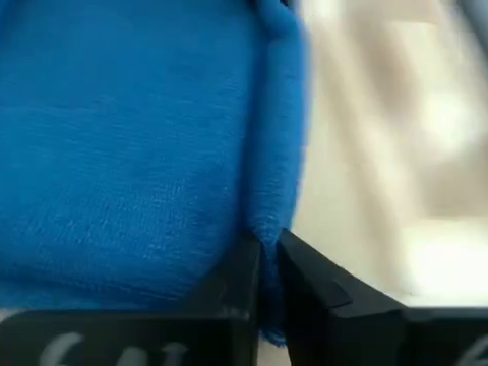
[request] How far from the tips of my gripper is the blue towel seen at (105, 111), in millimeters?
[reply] Roughly 75 mm
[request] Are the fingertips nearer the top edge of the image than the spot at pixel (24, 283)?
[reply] Yes
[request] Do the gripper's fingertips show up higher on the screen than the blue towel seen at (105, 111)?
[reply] No
